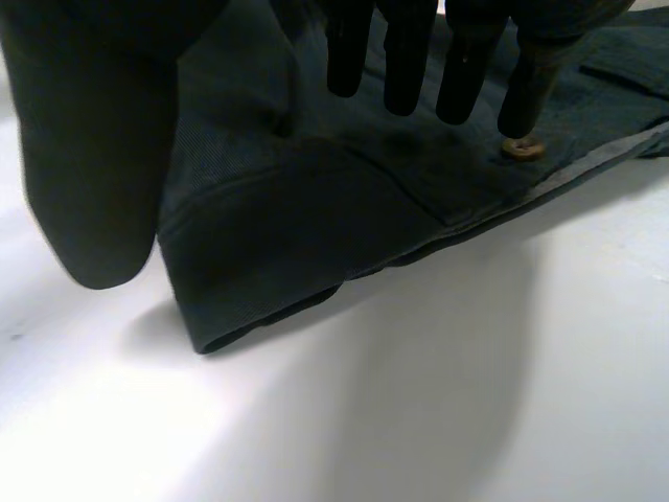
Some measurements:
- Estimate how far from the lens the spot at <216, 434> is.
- I'd estimate 234mm.
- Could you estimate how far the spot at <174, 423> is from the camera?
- Somewhere near 241mm.
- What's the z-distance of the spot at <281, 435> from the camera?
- Close to 231mm.
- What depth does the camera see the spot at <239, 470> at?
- Depth: 222mm.
